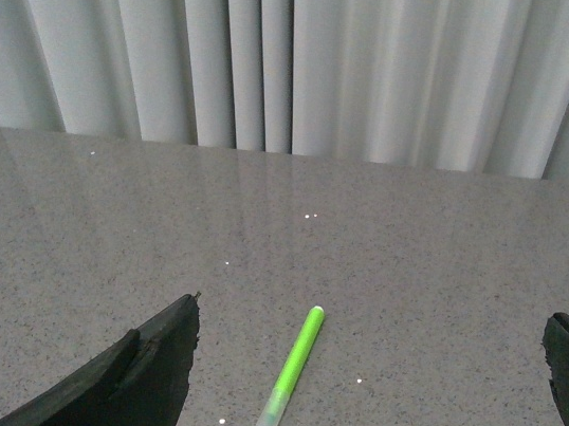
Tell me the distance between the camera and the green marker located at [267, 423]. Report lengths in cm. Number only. 31.5
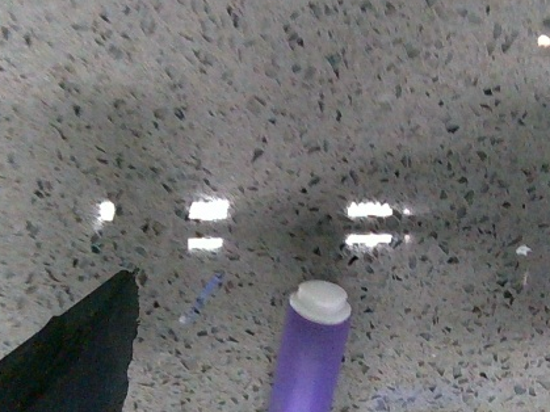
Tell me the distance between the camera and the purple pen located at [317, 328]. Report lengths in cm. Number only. 11.8
